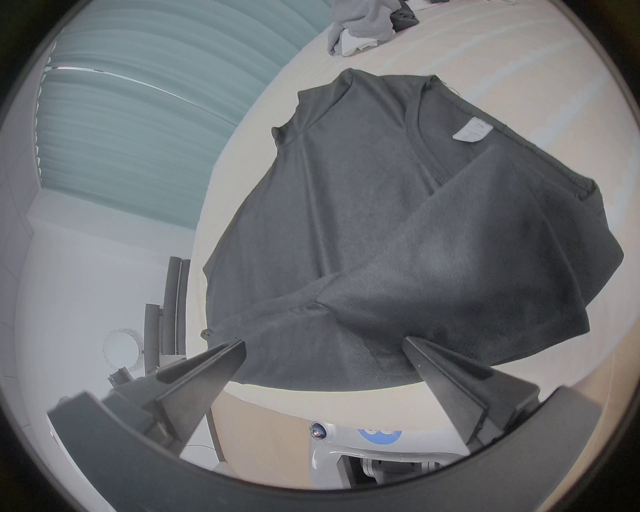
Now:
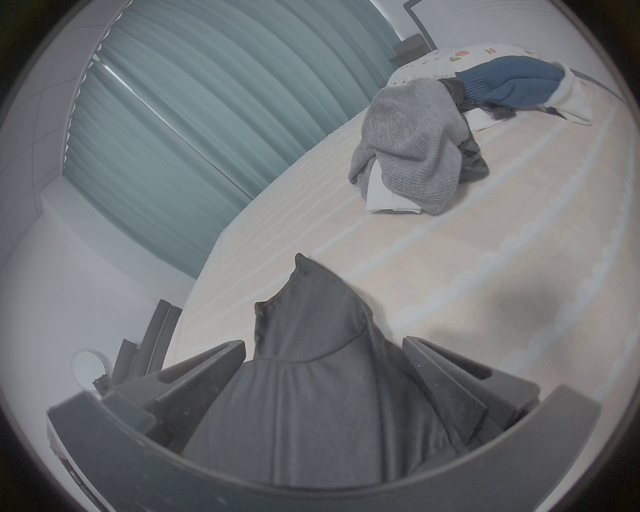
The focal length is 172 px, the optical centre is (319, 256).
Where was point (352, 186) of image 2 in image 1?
[331, 57]
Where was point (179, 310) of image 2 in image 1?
[189, 259]
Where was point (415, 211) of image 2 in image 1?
[373, 44]
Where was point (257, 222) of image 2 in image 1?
[251, 125]
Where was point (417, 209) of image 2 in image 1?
[374, 42]
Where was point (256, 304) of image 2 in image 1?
[272, 130]
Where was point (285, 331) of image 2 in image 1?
[300, 124]
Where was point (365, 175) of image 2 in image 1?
[339, 42]
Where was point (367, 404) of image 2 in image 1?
[365, 100]
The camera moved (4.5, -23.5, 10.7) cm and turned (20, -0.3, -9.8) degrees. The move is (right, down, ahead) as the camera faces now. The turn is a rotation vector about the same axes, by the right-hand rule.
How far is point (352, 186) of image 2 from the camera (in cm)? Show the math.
In image 1: (331, 57)
Lens distortion: too large to triangulate
Depth by eye ≈ 33.8 cm
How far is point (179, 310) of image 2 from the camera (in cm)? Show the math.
In image 1: (189, 259)
Lens distortion: too large to triangulate
Depth by eye ≈ 175.1 cm
